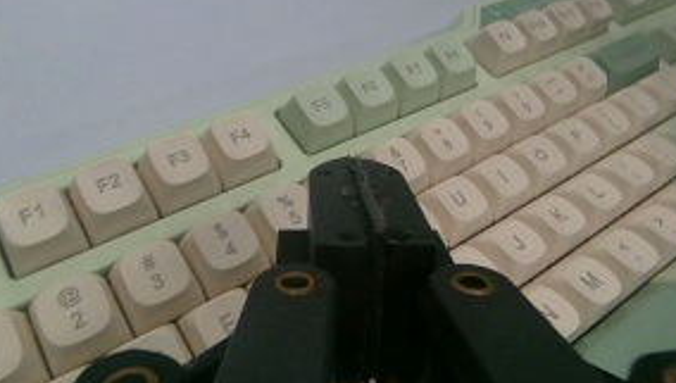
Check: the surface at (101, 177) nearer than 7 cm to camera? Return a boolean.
False
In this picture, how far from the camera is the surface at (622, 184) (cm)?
17.1 cm
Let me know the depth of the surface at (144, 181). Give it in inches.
5.2 in
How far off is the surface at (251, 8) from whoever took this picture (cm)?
25.2 cm
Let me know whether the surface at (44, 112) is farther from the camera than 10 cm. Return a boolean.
True
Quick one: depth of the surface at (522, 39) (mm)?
201 mm
